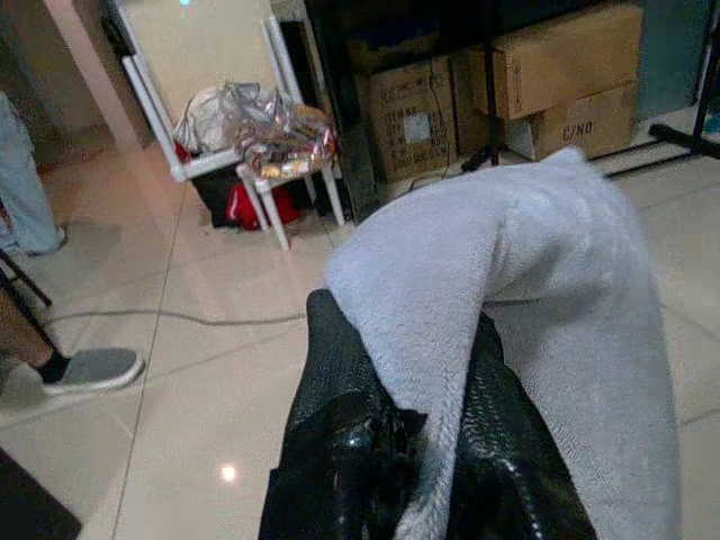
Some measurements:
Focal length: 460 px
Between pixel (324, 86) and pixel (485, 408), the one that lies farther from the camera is pixel (324, 86).
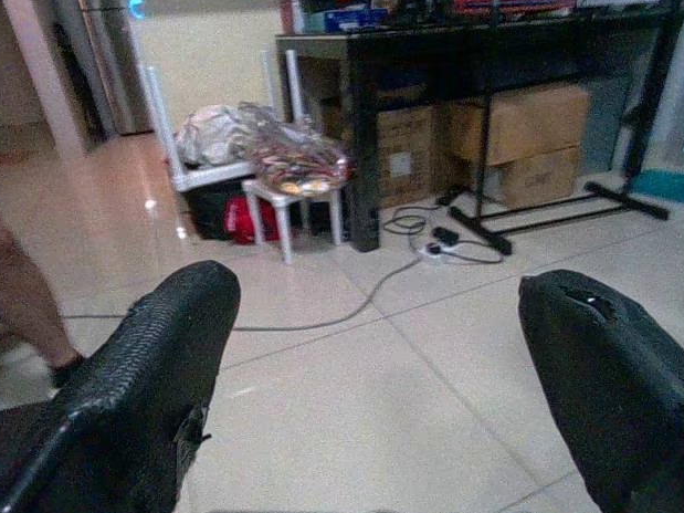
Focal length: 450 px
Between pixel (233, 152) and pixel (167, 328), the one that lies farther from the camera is pixel (233, 152).
